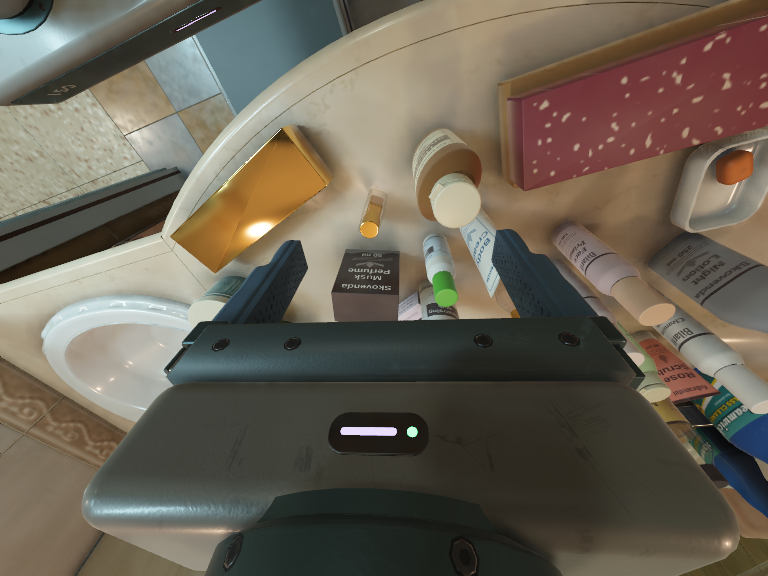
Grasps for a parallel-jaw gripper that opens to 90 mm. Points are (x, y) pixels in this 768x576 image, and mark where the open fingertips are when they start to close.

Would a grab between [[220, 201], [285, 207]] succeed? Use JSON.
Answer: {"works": false, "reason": "too_narrow"}

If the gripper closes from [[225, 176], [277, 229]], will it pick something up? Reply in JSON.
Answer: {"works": true}

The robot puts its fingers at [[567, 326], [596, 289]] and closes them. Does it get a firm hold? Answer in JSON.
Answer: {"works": false, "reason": "misses"}

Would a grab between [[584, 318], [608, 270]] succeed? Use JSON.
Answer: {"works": false, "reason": "misses"}

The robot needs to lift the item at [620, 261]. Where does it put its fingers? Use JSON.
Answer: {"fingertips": [[607, 308], [659, 276]]}

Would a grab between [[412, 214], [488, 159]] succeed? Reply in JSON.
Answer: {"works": true}

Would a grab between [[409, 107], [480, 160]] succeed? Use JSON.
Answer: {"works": false, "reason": "slips"}

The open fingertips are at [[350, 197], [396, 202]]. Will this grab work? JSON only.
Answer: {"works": false, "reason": "slips"}

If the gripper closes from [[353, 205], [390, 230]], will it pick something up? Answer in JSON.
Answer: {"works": true}

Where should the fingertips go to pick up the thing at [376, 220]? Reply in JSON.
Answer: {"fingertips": [[355, 216], [388, 220]]}

